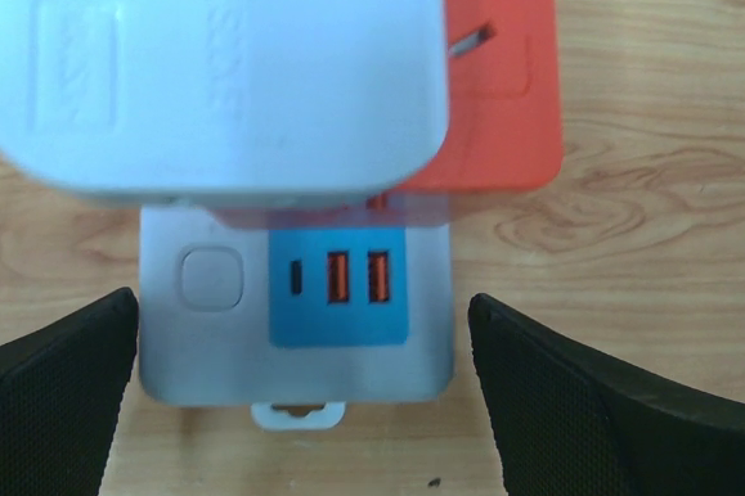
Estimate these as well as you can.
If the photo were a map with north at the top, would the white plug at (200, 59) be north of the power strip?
yes

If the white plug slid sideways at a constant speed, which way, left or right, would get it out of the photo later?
right

